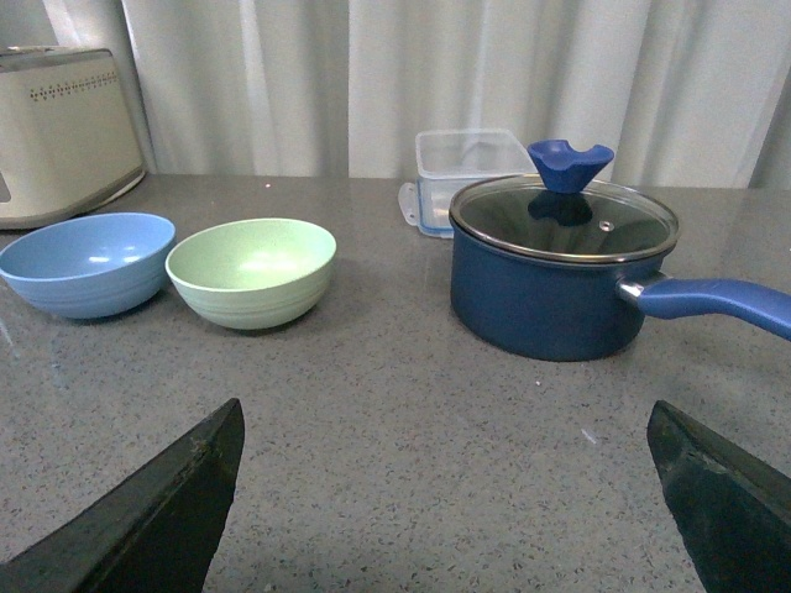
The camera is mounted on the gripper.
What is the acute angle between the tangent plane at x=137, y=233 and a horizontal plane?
roughly 65°
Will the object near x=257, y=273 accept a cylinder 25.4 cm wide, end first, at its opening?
no
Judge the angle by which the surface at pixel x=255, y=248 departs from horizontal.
roughly 69°
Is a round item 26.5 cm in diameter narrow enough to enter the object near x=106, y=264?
no
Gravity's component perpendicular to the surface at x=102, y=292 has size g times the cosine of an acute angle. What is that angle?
roughly 71°
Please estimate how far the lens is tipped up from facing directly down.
roughly 60°
